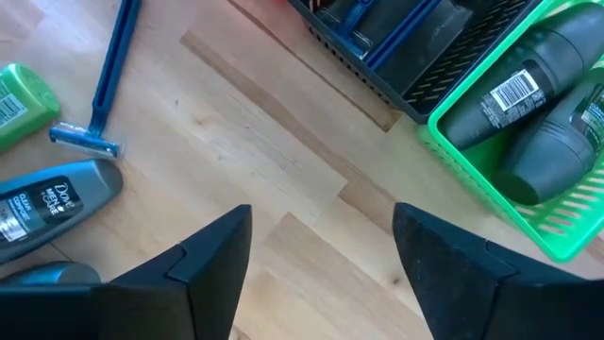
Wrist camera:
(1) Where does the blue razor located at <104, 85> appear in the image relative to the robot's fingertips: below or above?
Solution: above
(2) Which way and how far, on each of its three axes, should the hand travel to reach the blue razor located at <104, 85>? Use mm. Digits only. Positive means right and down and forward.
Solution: [-144, -36, +117]
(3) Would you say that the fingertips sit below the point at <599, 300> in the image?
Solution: no
